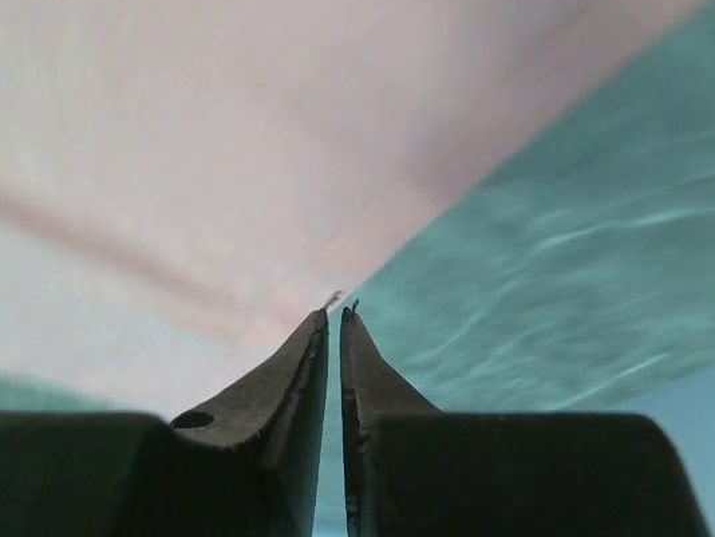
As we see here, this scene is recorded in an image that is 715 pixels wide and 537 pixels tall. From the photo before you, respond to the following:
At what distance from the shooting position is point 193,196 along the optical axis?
0.199 m

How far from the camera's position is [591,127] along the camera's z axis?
7.26 inches

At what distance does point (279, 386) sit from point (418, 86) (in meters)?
0.115

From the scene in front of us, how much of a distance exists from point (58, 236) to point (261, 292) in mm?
88

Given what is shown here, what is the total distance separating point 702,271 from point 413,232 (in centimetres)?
14.6

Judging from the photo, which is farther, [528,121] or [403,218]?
[403,218]

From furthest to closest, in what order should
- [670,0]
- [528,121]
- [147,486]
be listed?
1. [528,121]
2. [670,0]
3. [147,486]

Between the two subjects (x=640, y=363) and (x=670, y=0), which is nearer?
(x=670, y=0)

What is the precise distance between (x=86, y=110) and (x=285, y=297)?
0.389 feet

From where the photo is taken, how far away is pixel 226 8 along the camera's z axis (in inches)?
5.77

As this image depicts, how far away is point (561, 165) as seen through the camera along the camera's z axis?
0.646 ft

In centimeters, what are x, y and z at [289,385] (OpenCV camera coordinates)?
(-1.2, 2.0, 9.3)

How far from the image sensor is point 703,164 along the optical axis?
0.200 m

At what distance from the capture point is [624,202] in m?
0.214

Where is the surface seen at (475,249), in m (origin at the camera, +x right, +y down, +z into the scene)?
(0.052, -0.008, 0.232)

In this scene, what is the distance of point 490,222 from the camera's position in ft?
0.719

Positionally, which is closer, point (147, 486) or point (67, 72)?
point (147, 486)

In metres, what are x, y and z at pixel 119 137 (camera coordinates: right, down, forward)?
(-0.081, -0.045, 0.177)

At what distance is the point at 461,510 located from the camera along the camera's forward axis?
0.100ft

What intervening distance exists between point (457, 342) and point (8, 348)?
0.239 m

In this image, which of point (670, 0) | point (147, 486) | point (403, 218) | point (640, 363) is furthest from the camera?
point (640, 363)

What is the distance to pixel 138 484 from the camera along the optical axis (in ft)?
0.103

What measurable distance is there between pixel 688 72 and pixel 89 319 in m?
0.270
